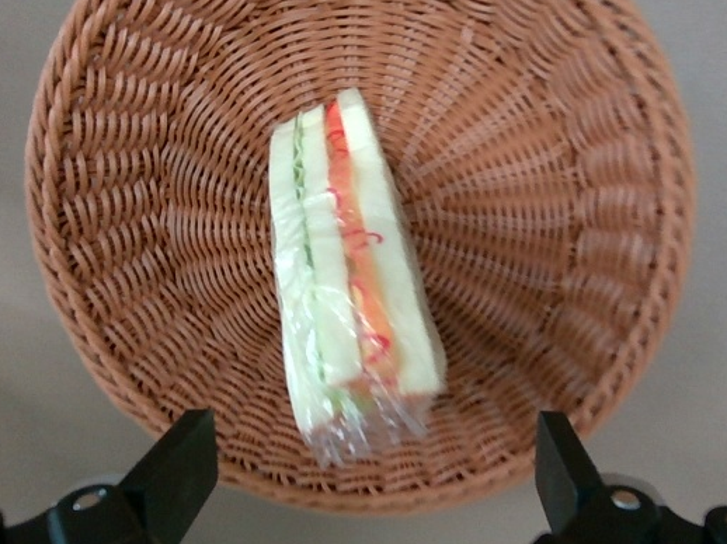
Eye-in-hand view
To reach the basket at x=557, y=184, the sandwich would have to move horizontally in the image, toward the right.
In this shot, the vertical image direction of the sandwich with respect to the basket at x=557, y=184 is down.
